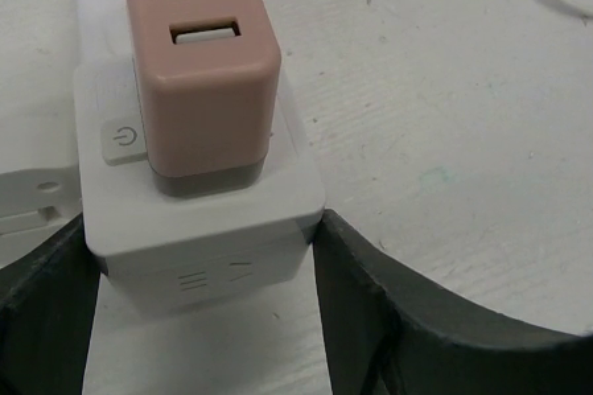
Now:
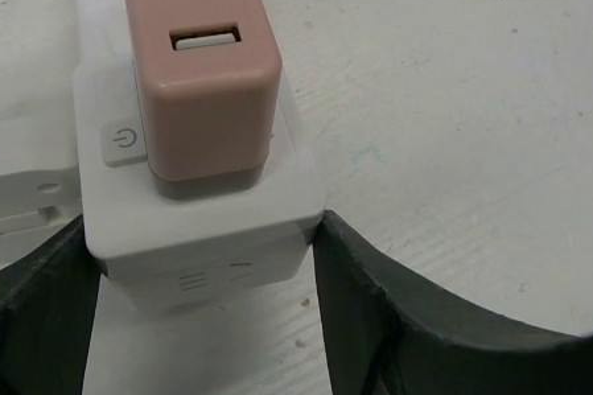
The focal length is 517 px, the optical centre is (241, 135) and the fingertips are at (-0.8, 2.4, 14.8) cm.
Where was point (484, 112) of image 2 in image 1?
[558, 142]
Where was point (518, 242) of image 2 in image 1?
[587, 279]
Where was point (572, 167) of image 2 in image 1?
out of view
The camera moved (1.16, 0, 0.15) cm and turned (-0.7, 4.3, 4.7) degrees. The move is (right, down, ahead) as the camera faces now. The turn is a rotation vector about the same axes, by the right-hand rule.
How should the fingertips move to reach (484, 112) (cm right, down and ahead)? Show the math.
Same point in image 1: (558, 142)
Lens distortion: small, but the shift is too small to rely on once the turn is undone
Estimated depth ≈ 22.8 cm
Right of the camera = (x − centre x) × depth / focal length = (484 − 241) × 22.8 / 517 = 10.7 cm
Down from the camera = (y − centre y) × depth / focal length = (112 − 135) × 22.8 / 517 = -1.0 cm
From the fingertips = (right, down, depth) − fingertips = (10.7, -1.0, 22.8) − (-0.8, 2.4, 14.8) = (11.5, -3.4, 8.0) cm
Between the fingers? no
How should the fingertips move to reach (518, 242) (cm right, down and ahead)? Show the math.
Same point in image 1: (587, 279)
Lens distortion: too large to triangulate
Estimated depth ≈ 21.7 cm
Right of the camera ≈ 11.8 cm
Down from the camera ≈ 4.6 cm
From the fingertips = (right, down, depth) − fingertips = (11.8, 4.6, 21.7) − (-0.8, 2.4, 14.8) = (12.6, 2.2, 6.9) cm
Between the fingers? no
